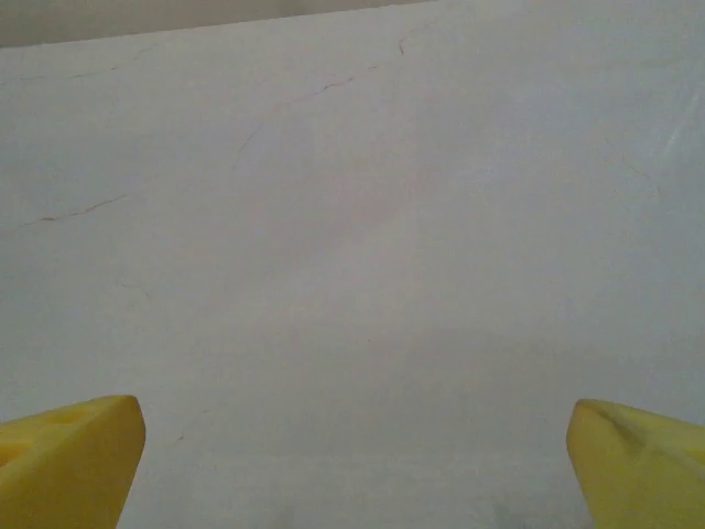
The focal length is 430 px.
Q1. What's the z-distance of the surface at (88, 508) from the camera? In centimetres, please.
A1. 7.7 cm

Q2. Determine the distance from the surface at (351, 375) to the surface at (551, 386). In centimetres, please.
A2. 7.2 cm

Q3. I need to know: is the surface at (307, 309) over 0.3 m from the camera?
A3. no

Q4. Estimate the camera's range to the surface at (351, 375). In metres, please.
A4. 0.165 m

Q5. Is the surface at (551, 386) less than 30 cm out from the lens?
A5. yes

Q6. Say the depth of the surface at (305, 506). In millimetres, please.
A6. 139 mm

